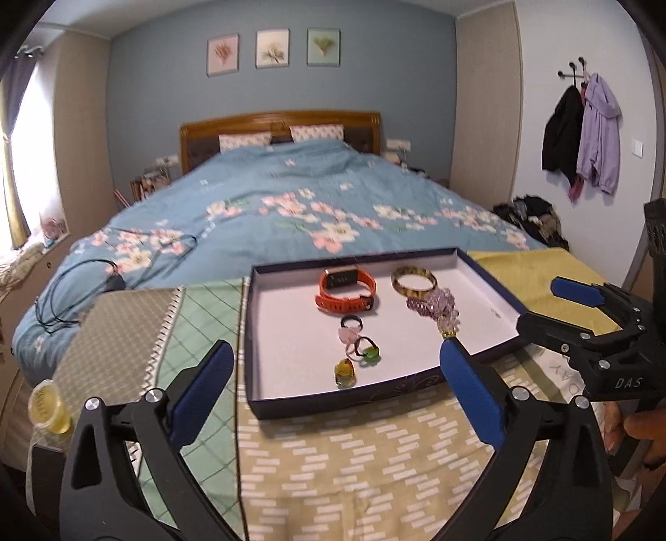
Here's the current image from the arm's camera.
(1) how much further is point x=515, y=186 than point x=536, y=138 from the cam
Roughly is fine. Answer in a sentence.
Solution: Taking point x=536, y=138 as the reference, point x=515, y=186 is farther away by 0.3m.
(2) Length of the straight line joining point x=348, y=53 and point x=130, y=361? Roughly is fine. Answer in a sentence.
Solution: Taking depth into account, point x=348, y=53 and point x=130, y=361 are 2.6m apart.
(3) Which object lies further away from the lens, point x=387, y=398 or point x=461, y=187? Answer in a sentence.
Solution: Of the pair point x=387, y=398 and point x=461, y=187, the one farther out is point x=461, y=187.
